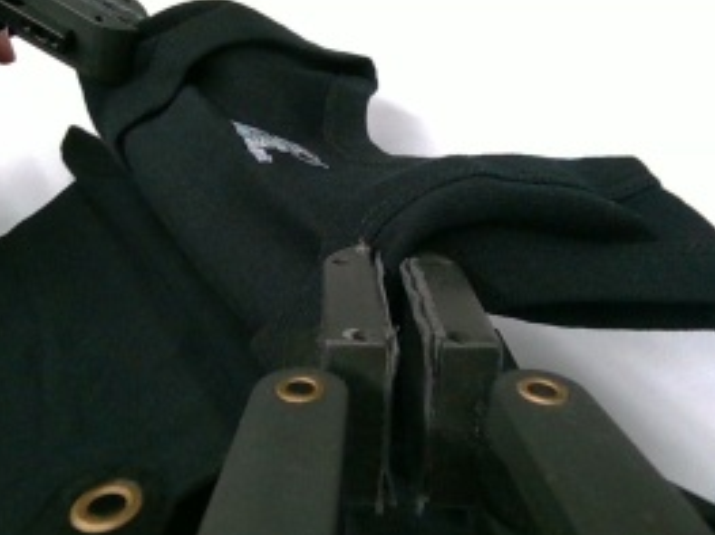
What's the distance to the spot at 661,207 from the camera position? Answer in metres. 0.116 m
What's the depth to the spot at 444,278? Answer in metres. 0.091 m
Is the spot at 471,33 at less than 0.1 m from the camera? No
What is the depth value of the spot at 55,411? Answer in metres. 0.244 m
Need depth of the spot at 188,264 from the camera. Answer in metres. 0.266 m
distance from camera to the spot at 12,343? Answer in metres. 0.270 m
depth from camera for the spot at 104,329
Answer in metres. 0.260 m
